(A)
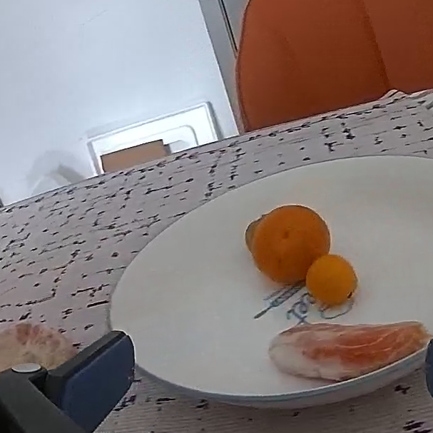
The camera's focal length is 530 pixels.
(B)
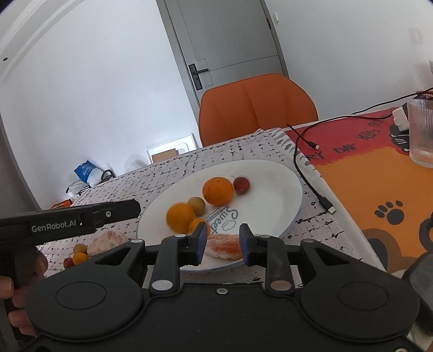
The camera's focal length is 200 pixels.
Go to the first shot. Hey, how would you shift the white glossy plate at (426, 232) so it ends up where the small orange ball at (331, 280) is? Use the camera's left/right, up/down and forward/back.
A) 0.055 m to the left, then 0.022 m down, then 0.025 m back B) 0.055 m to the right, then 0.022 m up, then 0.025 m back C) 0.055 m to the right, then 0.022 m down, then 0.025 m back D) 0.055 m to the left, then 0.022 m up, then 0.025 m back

A

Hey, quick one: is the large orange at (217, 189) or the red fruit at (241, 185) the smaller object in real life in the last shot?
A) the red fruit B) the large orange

A

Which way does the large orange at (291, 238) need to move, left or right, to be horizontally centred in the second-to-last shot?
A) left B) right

A

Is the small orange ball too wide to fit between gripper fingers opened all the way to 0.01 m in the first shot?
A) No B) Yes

B

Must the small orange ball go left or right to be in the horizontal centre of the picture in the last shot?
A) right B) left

A

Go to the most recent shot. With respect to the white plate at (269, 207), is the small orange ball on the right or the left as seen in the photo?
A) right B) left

B

